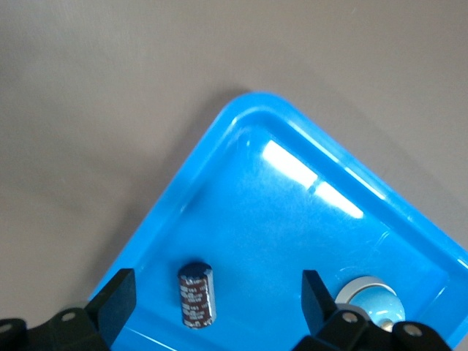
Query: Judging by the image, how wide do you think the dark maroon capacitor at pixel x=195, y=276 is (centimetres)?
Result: I'd estimate 2.7 centimetres.
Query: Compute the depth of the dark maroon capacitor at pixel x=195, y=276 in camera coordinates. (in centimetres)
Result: Maybe 22.9 centimetres.
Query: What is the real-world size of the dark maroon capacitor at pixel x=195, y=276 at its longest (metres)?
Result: Around 0.052 metres long.
